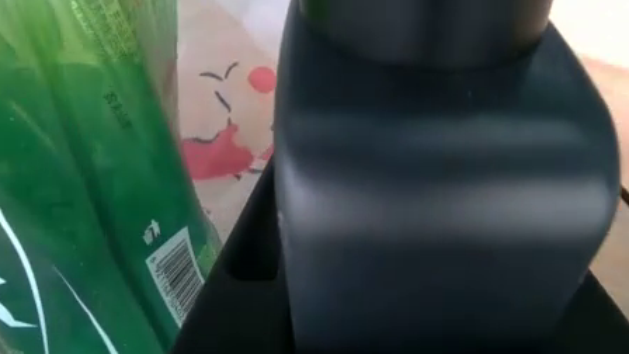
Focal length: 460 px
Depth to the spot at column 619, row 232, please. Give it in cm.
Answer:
22.5 centimetres
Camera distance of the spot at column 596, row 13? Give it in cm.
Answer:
32.9 centimetres
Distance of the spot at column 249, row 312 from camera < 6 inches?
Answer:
Yes
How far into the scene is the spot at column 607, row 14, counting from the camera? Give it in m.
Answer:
0.326 metres
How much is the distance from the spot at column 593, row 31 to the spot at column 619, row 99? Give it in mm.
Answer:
66 millimetres
